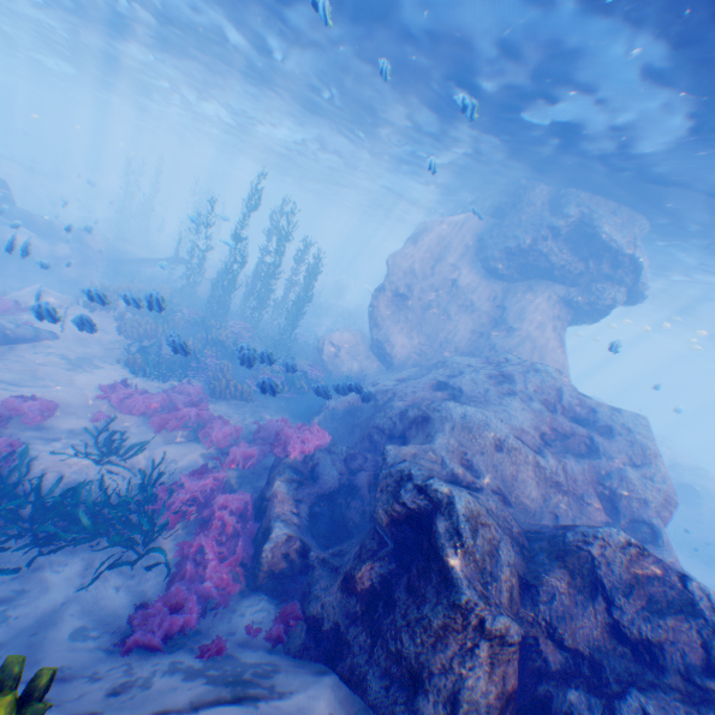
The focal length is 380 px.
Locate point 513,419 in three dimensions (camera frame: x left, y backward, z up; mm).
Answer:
(-3892, -9683, -1562)

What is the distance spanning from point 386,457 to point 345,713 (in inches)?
143

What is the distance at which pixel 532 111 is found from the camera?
12.2m

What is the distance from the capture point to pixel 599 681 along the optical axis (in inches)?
183

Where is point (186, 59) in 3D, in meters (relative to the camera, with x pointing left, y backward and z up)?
(8.81, -19.67, 15.36)

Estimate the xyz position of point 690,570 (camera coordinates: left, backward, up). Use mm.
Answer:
(-16402, -19300, -10496)

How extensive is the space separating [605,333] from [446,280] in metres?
75.7

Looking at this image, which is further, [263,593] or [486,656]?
[263,593]

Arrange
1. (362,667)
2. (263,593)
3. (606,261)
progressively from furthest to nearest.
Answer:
(606,261)
(263,593)
(362,667)

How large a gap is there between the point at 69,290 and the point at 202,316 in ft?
36.1

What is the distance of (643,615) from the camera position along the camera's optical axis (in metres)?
5.01

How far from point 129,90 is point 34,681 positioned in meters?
42.3

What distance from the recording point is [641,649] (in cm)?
487

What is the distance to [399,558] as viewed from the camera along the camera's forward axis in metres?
5.53

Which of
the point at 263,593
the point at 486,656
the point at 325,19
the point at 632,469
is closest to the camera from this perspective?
the point at 486,656

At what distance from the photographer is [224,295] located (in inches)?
728

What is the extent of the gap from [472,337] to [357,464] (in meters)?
10.1

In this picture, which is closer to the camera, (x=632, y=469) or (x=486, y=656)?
(x=486, y=656)

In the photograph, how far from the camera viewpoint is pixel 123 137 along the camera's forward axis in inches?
3028

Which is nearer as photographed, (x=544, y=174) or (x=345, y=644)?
(x=345, y=644)

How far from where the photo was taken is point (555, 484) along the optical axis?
869cm

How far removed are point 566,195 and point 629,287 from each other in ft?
15.8

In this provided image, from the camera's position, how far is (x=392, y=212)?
39.4 m
